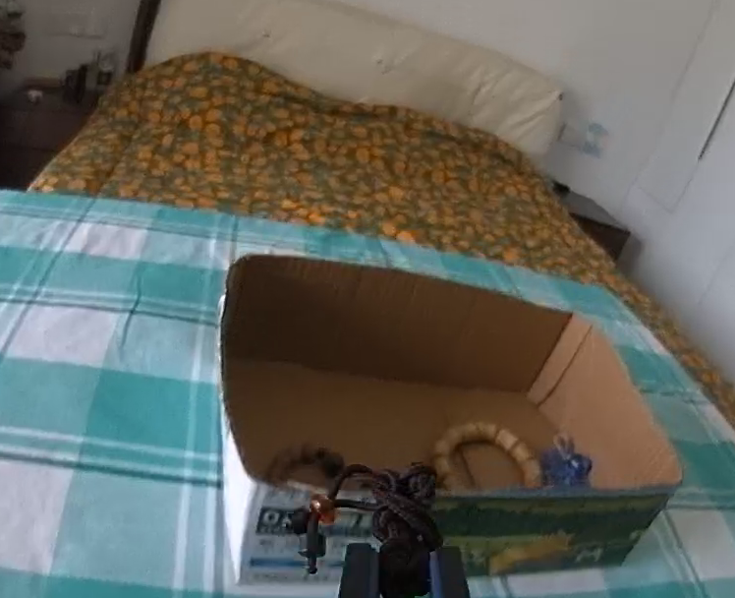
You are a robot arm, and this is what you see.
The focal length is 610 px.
the point at [691, 33] depth (from camera) ... 2.51 metres.
farthest of the point at [672, 213] and the point at [352, 92] ... The point at [672, 213].
the point at [680, 174]/the point at [493, 438] closer to camera ... The point at [493, 438].
the point at [710, 264] z-depth ... 2.32 metres.
the point at [710, 264]–the point at [493, 438] distance ... 2.34 metres.
